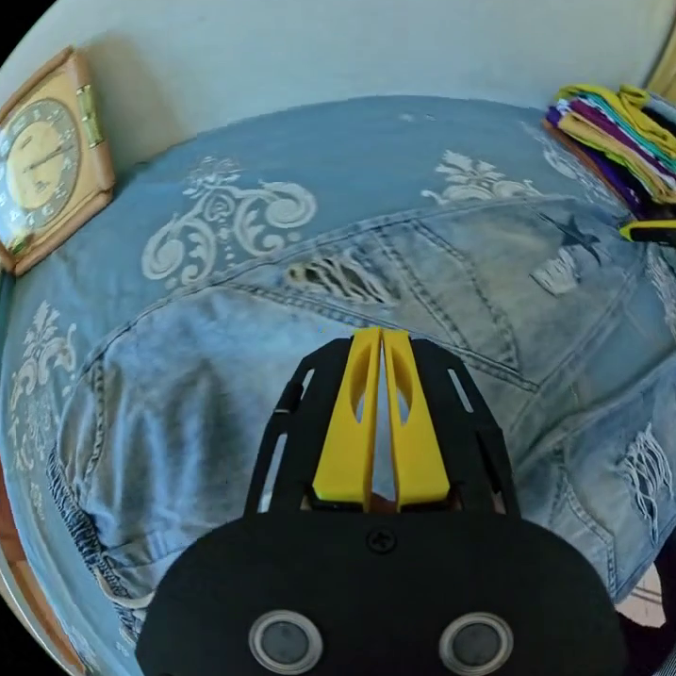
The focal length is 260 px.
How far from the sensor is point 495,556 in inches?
1.48

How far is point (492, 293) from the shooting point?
303 mm

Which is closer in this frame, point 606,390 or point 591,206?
point 606,390

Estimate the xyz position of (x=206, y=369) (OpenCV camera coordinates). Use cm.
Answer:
(-14.7, 3.3, 27.6)

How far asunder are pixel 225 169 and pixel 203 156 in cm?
10.6

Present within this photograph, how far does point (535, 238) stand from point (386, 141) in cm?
33.9

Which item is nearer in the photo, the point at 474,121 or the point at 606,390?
the point at 606,390

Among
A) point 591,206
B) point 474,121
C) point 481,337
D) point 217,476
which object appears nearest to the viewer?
point 217,476

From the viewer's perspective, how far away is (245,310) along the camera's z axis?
28.0cm

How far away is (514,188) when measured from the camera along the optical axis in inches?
15.32

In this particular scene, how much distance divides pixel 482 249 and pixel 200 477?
1.454ft

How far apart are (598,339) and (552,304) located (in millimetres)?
97

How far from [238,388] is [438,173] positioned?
46.0cm

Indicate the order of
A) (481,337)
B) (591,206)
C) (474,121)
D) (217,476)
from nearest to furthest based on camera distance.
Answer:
(217,476), (481,337), (591,206), (474,121)

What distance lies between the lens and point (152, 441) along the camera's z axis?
23.3 cm

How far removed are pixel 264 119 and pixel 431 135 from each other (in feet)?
1.275

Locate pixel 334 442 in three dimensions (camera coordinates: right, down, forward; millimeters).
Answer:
(-2, 30, 74)

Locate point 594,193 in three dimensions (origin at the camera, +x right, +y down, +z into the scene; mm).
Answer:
(638, -383, 405)

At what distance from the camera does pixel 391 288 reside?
1.015ft

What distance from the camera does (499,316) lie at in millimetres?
290

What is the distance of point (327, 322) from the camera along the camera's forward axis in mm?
285

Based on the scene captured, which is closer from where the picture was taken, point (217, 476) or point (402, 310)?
point (217, 476)

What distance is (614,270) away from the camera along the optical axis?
1.022 ft
